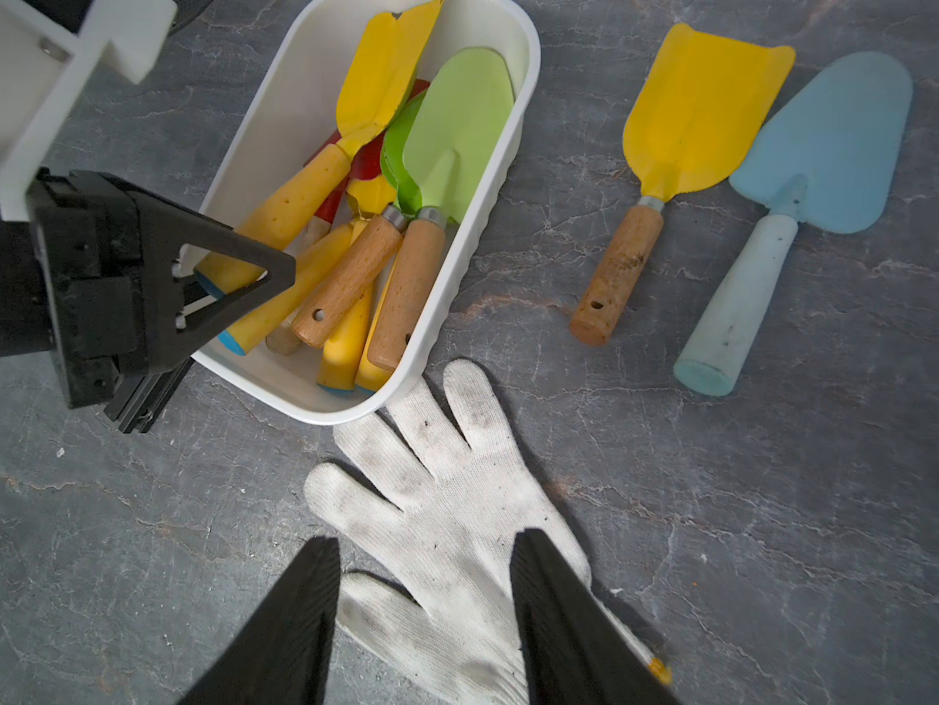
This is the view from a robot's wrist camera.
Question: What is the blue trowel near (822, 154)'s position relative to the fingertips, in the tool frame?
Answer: Right: 21.7 centimetres, then up: 7.7 centimetres, then forward: 17.6 centimetres

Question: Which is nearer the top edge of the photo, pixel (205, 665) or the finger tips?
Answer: The finger tips

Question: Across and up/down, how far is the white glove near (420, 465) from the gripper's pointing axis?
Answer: Left: 0.4 centimetres, then down: 8.5 centimetres

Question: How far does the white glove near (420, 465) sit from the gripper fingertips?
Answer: About 15.1 centimetres

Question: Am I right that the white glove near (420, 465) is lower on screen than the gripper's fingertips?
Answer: No

